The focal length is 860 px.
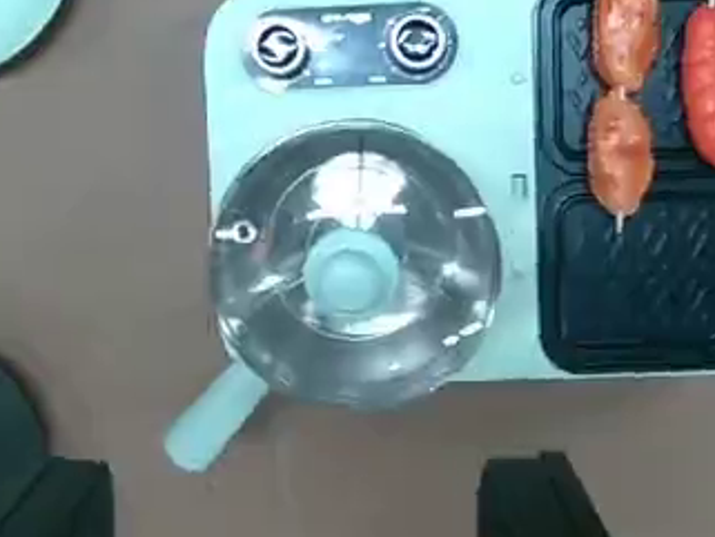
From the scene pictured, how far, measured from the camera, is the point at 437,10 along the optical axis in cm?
52.1

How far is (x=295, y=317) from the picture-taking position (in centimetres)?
46.0

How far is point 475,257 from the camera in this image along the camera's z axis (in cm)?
48.0

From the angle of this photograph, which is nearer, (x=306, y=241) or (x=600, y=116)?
(x=306, y=241)

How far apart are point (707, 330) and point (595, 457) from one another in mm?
129

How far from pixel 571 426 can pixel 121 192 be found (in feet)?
1.178

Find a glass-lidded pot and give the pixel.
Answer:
(355, 266)

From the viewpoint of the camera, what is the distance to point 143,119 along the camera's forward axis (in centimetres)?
59.6

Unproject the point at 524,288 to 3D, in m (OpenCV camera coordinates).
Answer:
(0.107, 0.012, 0.554)

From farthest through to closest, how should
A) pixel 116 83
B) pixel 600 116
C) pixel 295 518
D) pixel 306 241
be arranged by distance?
pixel 295 518 → pixel 116 83 → pixel 600 116 → pixel 306 241

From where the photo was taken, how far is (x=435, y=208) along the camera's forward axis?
47.5 centimetres

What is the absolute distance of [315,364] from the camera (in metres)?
0.467

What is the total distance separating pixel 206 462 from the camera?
515mm

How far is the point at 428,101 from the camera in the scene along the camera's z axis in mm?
533

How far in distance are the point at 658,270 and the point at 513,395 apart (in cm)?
13.9

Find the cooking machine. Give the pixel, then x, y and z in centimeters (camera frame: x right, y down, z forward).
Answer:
[506,170], at (9.4, -6.2, 53.9)

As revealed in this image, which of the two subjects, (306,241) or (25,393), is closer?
(306,241)

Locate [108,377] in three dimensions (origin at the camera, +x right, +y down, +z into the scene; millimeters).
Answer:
(-180, 78, 629)

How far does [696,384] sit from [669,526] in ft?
0.348
